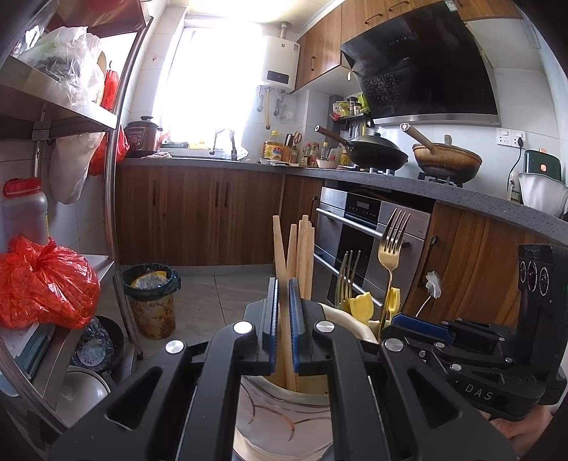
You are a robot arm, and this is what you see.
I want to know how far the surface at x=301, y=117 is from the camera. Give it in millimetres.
1721 millimetres
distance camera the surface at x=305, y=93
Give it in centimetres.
164.1 centimetres
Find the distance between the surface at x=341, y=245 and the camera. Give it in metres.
0.878 metres
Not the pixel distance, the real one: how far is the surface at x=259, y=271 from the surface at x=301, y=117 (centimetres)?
133.9 centimetres
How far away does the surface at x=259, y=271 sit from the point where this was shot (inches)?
61.8 inches
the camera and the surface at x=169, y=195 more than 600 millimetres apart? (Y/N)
Y
